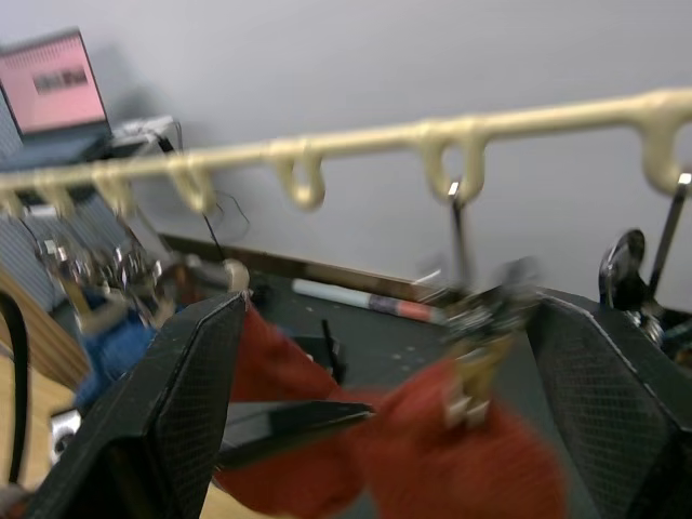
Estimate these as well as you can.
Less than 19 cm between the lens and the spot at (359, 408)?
Yes.
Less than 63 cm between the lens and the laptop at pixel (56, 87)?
No.
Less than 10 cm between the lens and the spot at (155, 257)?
No.
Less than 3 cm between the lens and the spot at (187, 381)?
No.
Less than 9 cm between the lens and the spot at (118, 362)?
No.
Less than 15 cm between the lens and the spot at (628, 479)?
Yes.
